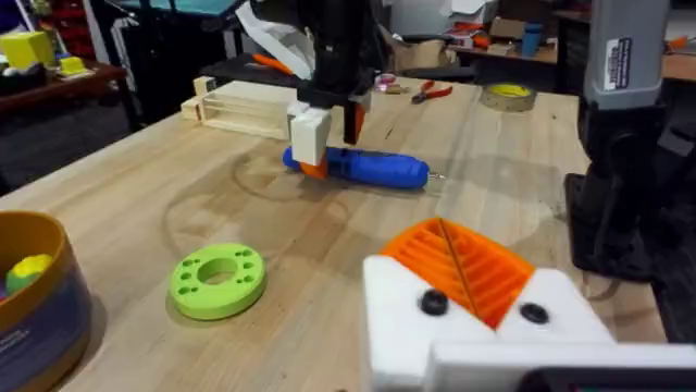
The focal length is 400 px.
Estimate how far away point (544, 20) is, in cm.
210.2
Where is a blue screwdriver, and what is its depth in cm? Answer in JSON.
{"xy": [393, 170], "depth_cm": 51.2}
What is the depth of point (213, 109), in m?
0.726
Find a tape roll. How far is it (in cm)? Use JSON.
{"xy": [506, 97], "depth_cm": 76.4}
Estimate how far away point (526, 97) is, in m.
0.768
